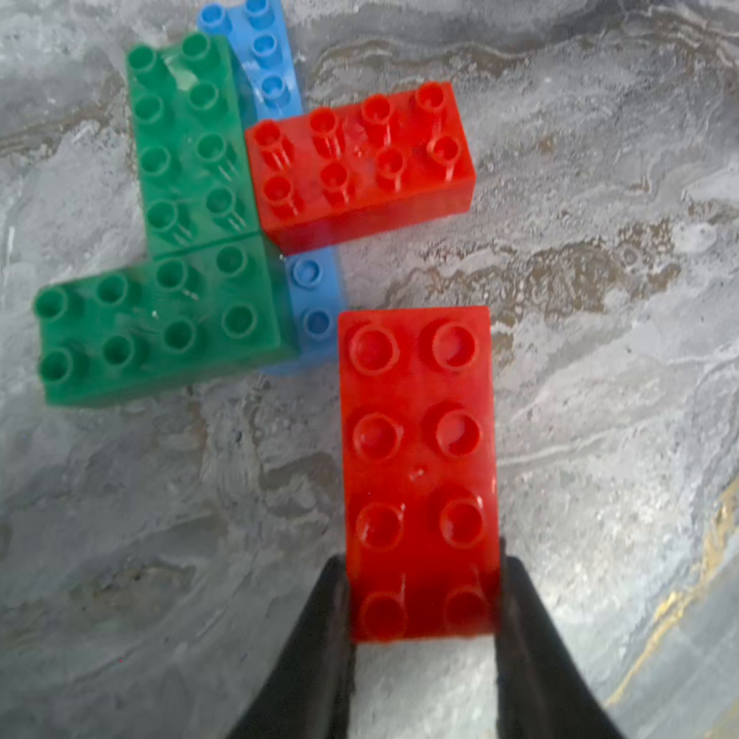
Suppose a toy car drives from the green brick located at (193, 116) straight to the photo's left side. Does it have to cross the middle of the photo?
No.
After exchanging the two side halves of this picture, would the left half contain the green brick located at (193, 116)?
No.
